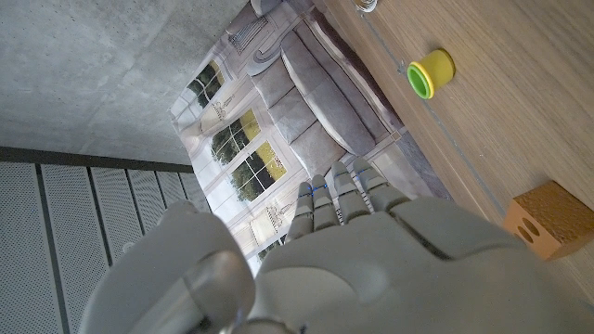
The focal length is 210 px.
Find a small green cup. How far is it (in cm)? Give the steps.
Pixel: (429, 72)
Edge pixels: (420, 60), (443, 85)
Apparent size = sqrt((443 - 420)^2 + (85 - 60)^2) = 34 px
Actual size: about 4.6 cm
Distance from the camera = focal length * actual size / apparent size = 210 * 4.6 / 34 = 28.4 cm
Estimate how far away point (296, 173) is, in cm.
81.6
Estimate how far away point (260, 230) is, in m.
0.864
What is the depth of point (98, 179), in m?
1.257
